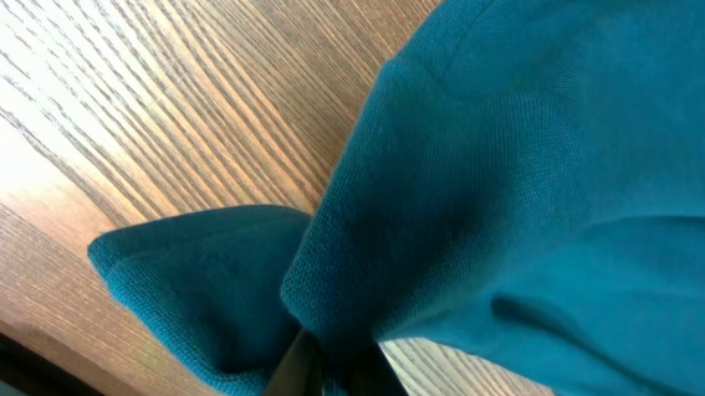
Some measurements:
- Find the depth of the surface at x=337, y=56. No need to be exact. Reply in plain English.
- Somewhere near 20 centimeters.
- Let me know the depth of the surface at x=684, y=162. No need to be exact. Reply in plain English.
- It's about 21 centimeters away.
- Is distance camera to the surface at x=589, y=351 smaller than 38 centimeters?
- Yes
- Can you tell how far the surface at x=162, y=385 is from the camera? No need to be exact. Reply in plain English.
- About 28 centimeters.
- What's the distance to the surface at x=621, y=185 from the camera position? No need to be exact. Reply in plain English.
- About 21 centimeters from the camera.
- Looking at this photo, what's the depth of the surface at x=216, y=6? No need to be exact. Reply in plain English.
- That's 18 centimeters.
